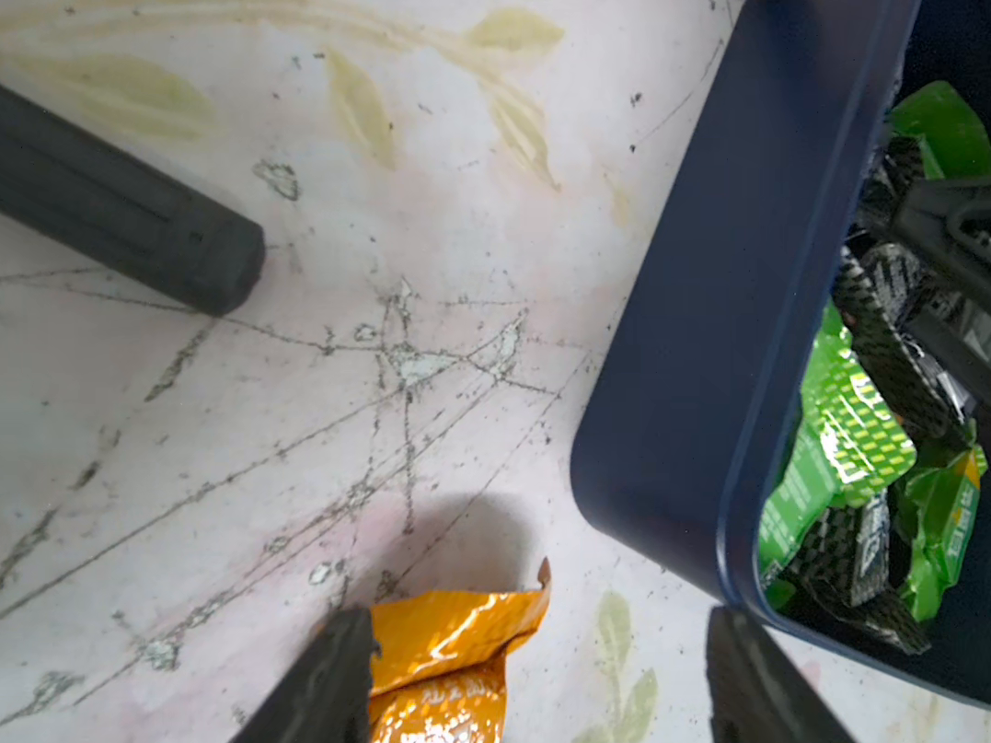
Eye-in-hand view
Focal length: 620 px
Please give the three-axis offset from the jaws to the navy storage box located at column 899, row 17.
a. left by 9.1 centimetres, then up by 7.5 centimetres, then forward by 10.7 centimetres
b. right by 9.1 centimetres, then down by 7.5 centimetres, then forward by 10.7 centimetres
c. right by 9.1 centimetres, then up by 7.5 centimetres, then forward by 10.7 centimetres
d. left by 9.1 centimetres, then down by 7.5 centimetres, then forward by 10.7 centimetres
c

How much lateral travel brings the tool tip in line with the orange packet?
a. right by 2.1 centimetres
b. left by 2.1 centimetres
b

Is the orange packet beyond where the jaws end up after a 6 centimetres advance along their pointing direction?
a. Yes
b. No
b

